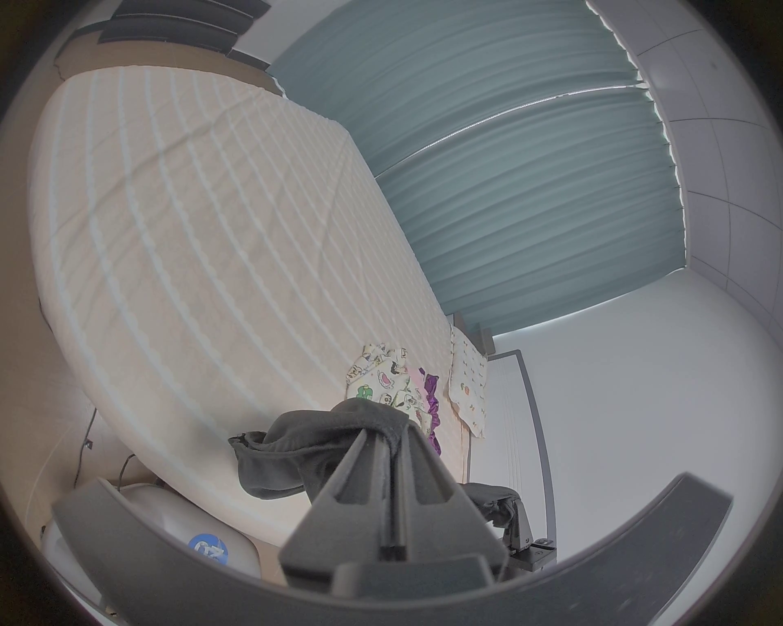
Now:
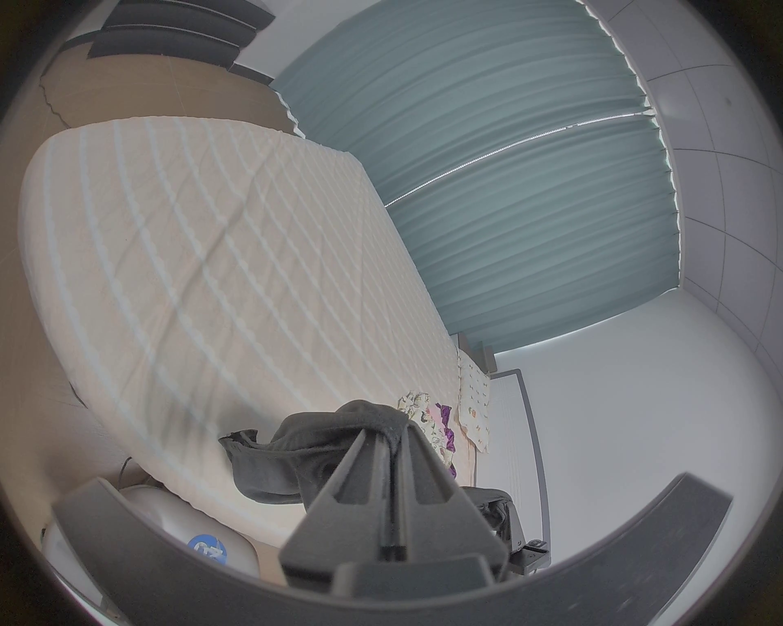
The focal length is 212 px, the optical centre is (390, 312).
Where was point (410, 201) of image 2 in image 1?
[400, 172]
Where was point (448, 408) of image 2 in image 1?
[434, 378]
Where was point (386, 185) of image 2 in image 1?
[378, 157]
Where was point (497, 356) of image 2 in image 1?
[495, 338]
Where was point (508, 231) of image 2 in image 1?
[503, 201]
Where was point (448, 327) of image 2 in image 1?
[443, 307]
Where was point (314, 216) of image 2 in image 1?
[284, 151]
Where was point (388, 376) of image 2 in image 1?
[353, 316]
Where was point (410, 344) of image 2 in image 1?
[388, 296]
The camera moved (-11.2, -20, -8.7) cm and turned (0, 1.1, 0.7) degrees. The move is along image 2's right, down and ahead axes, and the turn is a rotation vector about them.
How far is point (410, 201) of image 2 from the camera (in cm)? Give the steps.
In image 1: (400, 172)
Lens distortion: too large to triangulate
Estimated depth ≈ 149.6 cm
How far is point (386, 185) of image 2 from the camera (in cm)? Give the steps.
In image 1: (378, 157)
Lens distortion: too large to triangulate
Estimated depth ≈ 146.9 cm
